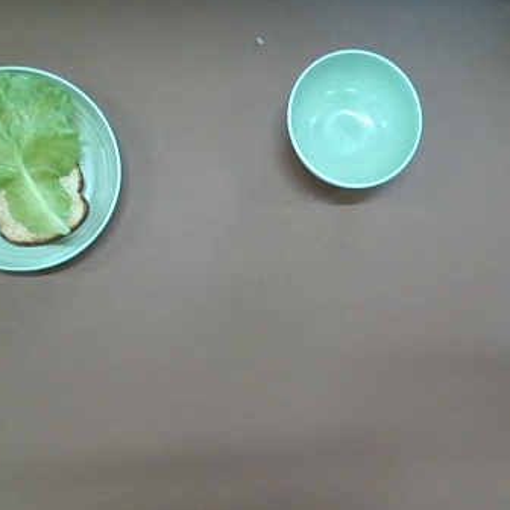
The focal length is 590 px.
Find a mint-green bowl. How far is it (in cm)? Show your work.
Pixel: (352, 107)
Endpoints: (354, 50), (354, 187)
Size in the image = 187 - 50 = 137 px
Physical size ≈ 13.2 cm
Distance from the camera = focal length · physical size / size in the image = 590 · 13.2 / 137 = 56.8 cm
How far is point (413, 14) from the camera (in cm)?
62.5
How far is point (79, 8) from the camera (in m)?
0.595
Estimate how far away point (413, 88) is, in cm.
57.8
